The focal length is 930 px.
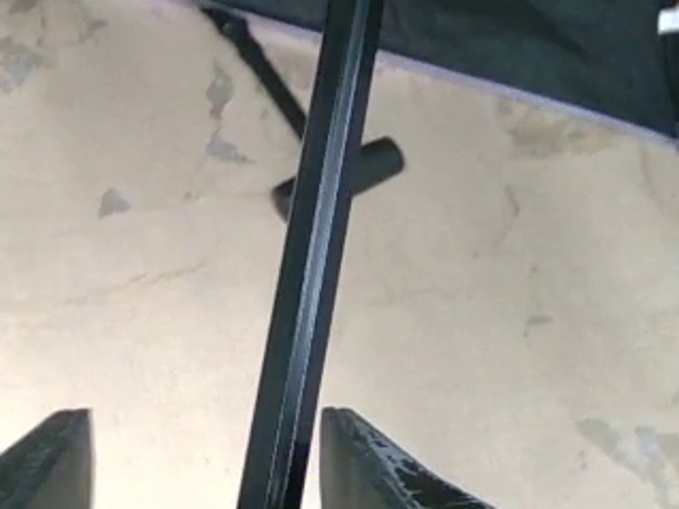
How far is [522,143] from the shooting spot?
1.777ft

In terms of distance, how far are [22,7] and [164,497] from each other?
311mm

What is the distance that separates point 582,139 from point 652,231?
65 mm

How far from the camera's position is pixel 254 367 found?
0.472 metres

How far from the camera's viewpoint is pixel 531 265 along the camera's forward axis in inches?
20.14

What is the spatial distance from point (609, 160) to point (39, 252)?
0.322 meters

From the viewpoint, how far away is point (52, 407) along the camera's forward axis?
452 mm

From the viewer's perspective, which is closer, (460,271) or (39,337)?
(39,337)

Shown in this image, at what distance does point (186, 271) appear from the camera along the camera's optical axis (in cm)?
48.9

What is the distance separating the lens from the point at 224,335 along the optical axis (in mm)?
477

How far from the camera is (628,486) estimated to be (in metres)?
0.469

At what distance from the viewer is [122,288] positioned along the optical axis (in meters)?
0.481

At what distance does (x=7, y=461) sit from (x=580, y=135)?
18.82 inches

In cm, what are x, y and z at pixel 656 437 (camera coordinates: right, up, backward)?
(15.2, -8.8, -48.0)

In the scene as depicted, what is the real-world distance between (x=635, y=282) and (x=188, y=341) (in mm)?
238

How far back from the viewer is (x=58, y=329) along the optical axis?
46.9cm

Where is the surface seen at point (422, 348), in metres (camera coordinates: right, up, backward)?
(0.040, -0.047, -0.486)

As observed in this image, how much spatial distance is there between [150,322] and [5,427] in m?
0.088

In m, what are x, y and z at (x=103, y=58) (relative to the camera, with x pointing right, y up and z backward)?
(-0.143, 0.118, -0.538)
